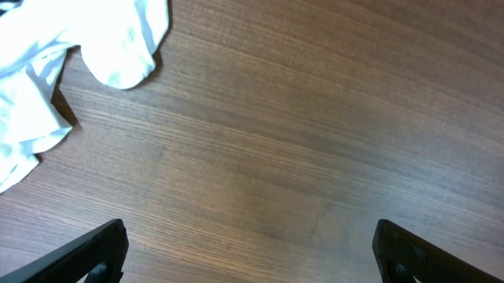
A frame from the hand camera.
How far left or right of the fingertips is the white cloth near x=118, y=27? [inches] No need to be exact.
left by 4
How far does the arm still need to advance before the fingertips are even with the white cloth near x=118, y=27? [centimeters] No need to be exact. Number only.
15
